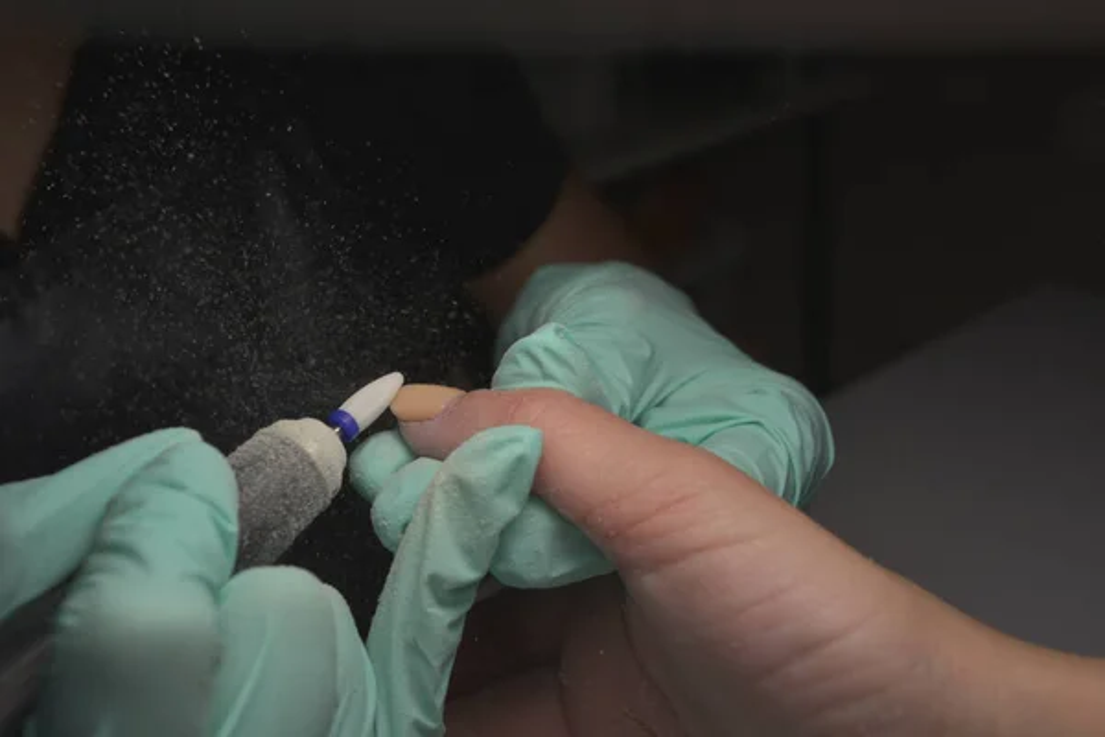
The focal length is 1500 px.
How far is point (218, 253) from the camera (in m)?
0.287
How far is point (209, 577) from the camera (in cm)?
25.8
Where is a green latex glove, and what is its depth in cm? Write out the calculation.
Pixel: (630, 382)
Edge pixels: (350, 467), (796, 382)
Size in the image = √((796 - 350)² + (467 - 382)²) = 454 px
Real size ≈ 10.4 cm
Distance = focal length · real size / size in the image = 1500 · 10.4 / 454 = 34.4 cm
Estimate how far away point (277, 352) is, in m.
0.292
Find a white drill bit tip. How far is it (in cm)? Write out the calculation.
Pixel: (365, 406)
Edge pixels: (337, 430), (402, 374)
Size in the image = √((402 - 337)² + (430 - 374)²) = 86 px
Real size ≈ 1.7 cm
Distance = focal length · real size / size in the image = 1500 · 1.7 / 86 = 29.7 cm
